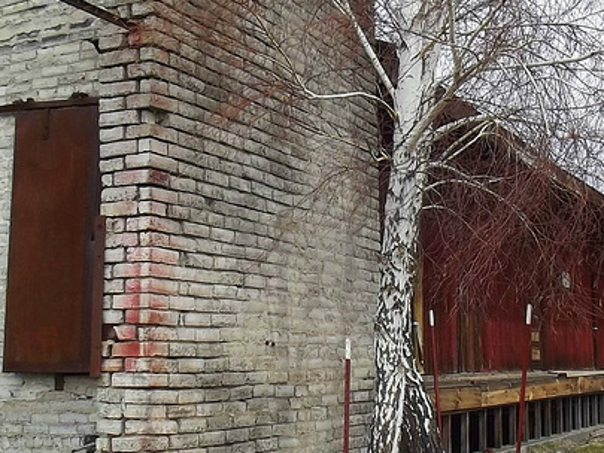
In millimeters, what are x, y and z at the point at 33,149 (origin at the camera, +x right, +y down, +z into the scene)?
(-1976, -569, 8145)

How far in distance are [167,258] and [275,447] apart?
1.86m

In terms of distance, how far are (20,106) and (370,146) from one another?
3.16 metres

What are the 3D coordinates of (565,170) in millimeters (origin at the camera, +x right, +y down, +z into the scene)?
(1894, -401, 7641)

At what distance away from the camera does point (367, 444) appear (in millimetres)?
8481

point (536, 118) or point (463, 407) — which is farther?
point (463, 407)

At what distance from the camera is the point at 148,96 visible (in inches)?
288

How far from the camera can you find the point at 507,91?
8.04 m

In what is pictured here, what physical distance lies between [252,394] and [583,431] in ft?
29.9

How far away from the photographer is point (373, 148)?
991cm

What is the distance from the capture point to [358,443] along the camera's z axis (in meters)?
9.32

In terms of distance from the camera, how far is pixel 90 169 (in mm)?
7838

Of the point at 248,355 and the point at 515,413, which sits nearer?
the point at 248,355

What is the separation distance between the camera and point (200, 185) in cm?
768

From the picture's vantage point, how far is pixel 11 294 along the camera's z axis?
8.10m

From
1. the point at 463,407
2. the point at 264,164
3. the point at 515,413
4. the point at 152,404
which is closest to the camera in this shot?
the point at 152,404

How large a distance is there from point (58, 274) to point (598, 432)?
1087cm

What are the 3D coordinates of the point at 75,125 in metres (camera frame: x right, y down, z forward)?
(-1.64, -0.73, 7.99)

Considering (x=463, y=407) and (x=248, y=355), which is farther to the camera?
(x=463, y=407)

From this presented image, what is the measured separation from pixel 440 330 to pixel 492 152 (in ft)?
12.5

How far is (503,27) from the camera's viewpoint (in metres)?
7.66

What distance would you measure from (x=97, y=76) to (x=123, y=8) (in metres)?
0.65

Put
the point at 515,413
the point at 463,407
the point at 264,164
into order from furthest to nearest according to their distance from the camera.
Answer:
1. the point at 515,413
2. the point at 463,407
3. the point at 264,164
